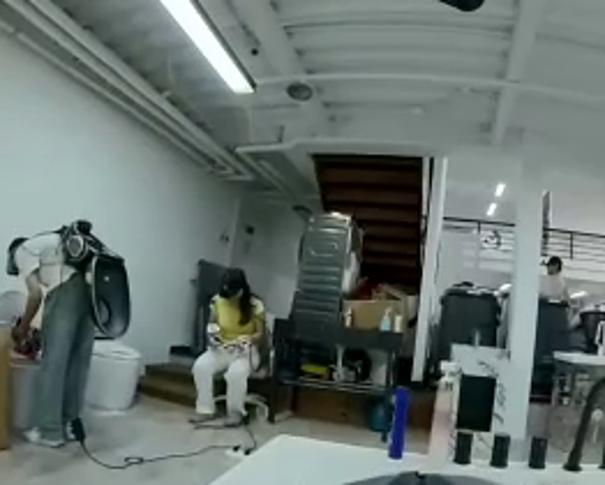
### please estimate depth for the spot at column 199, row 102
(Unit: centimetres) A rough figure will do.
That's 365 cm.

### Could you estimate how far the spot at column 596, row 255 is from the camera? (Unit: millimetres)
Its depth is about 4009 mm.

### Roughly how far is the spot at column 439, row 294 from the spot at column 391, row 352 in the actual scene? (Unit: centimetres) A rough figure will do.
Close to 187 cm.

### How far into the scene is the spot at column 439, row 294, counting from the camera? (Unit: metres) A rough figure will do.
I'd estimate 4.16 m.

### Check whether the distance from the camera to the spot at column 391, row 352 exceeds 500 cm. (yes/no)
no

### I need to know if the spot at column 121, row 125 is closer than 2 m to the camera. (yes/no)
no

